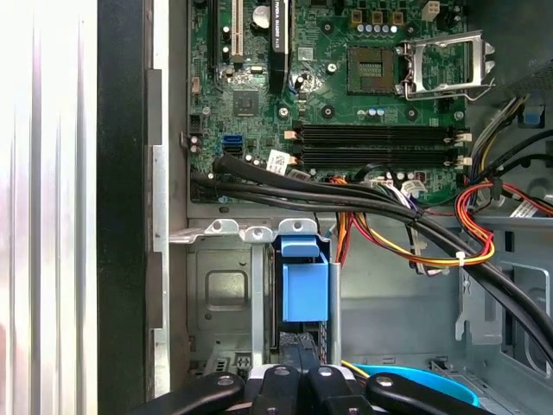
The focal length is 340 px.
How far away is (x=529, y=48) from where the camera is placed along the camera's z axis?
0.793 ft

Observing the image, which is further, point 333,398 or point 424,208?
point 424,208

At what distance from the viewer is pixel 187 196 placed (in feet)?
0.948

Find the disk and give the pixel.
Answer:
(304, 280)

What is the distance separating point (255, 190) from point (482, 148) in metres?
0.209

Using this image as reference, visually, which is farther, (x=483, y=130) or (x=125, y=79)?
(x=483, y=130)

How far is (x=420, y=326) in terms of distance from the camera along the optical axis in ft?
1.042

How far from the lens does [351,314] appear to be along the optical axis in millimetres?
314

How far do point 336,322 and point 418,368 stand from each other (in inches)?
8.08

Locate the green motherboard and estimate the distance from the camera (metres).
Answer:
(328, 104), 0.296 metres

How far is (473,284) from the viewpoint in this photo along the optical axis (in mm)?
259

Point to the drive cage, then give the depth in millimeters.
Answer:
[220, 295], 304 millimeters

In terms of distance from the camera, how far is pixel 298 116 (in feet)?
0.968

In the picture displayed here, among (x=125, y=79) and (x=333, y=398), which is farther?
(x=125, y=79)

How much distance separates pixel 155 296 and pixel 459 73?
308 mm

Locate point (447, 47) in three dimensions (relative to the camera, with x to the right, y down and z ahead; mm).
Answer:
(152, -145, 300)

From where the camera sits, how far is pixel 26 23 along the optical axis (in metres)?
0.301

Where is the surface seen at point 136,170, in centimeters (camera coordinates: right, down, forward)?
(-5.6, -1.6, 13.5)

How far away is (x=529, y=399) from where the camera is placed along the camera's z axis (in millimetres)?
235

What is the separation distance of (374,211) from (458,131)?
0.124 metres
